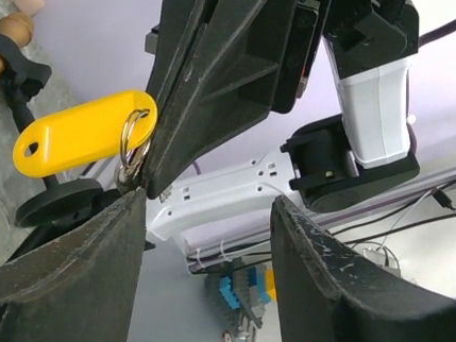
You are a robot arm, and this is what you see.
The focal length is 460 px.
Only counting the approach direction, the yellow key tag at <77, 136> is forward of the fingertip plane by 1.3cm.
Measured left/right from the fingertips, the yellow key tag at <77, 136> sits 4.0cm to the left.
